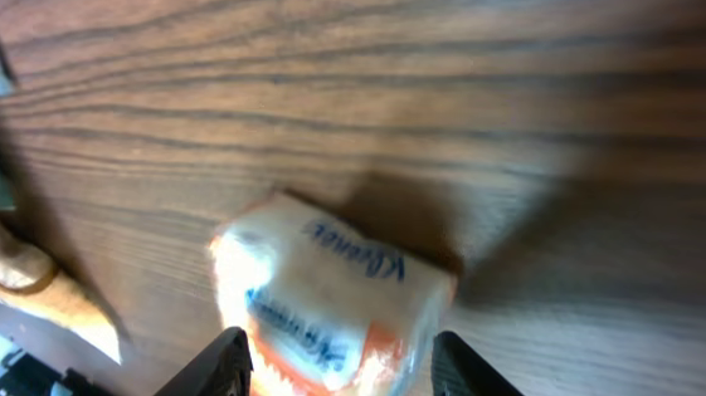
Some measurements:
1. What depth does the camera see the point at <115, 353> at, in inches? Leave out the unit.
11.7
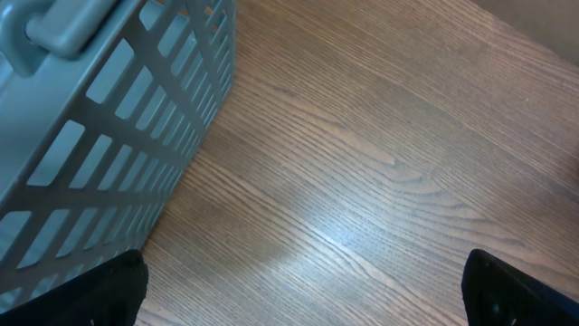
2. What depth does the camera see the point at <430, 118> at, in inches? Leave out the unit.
14.6
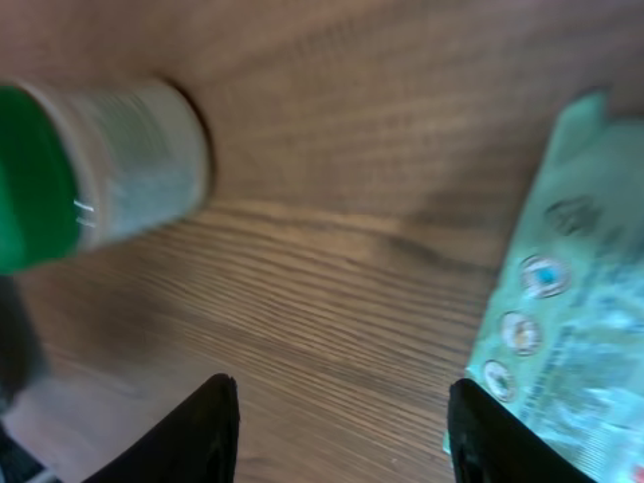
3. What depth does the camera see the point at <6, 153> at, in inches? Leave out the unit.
5.6
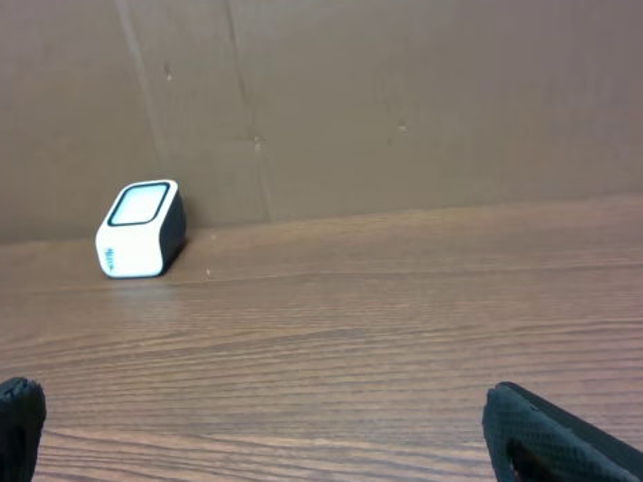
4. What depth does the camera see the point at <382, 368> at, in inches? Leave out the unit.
14.2
